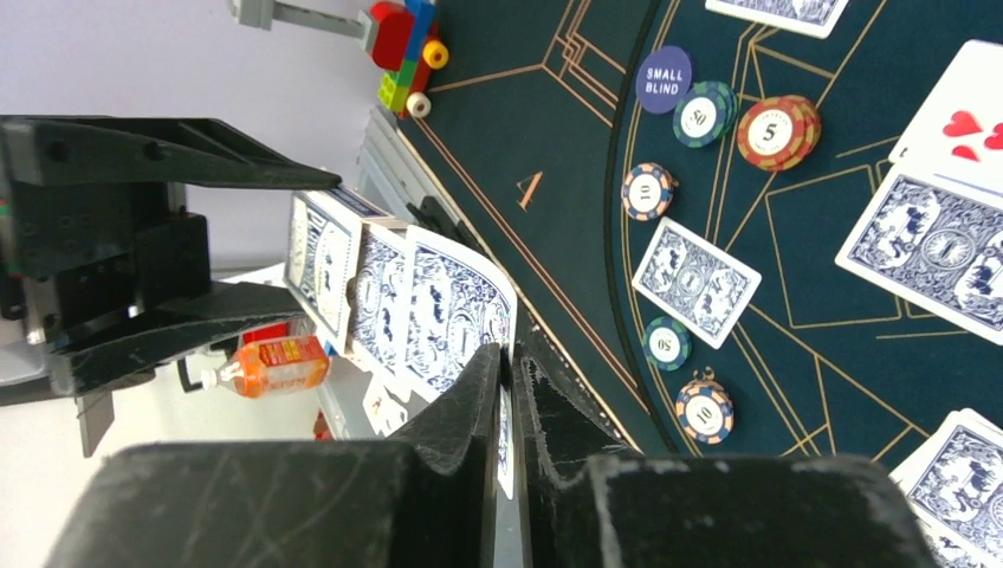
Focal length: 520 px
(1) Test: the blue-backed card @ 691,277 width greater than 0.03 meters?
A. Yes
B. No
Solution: A
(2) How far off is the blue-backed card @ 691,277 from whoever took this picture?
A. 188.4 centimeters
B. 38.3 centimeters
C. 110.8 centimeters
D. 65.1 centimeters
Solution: B
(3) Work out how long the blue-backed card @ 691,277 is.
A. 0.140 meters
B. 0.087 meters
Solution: B
